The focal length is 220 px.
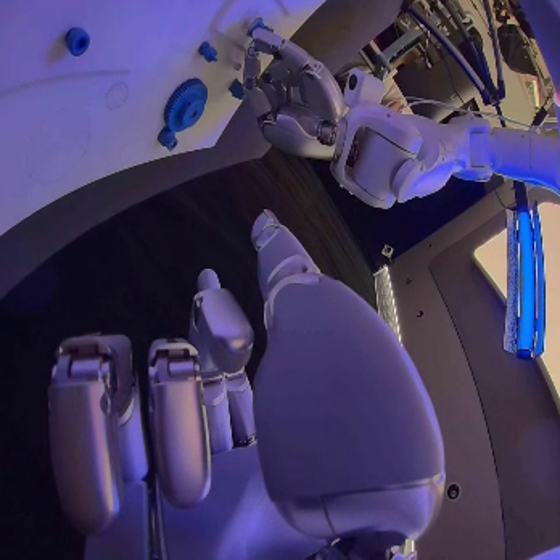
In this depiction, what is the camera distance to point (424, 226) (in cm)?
242.4

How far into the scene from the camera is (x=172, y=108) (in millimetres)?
206

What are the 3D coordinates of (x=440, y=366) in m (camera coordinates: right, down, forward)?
(1.214, 0.471, 1.324)

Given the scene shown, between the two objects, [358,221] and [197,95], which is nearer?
[197,95]

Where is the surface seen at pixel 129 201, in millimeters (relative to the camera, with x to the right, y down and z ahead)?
(-230, -105, 283)

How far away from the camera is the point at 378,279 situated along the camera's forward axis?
8.341 feet

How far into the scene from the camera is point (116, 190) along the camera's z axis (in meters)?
0.239

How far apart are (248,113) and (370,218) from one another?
2.419 m

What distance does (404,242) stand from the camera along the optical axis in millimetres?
2514

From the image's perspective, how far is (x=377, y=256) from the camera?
260.6 centimetres

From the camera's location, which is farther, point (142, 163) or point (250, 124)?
point (250, 124)

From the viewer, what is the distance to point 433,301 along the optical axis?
1751 millimetres

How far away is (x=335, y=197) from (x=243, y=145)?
211.7 cm

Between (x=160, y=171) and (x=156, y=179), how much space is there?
1.5cm

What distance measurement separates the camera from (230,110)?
33.8cm

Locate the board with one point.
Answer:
[63, 111]

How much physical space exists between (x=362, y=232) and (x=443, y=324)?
1316mm

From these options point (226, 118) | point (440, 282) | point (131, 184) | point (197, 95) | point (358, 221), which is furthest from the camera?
point (358, 221)
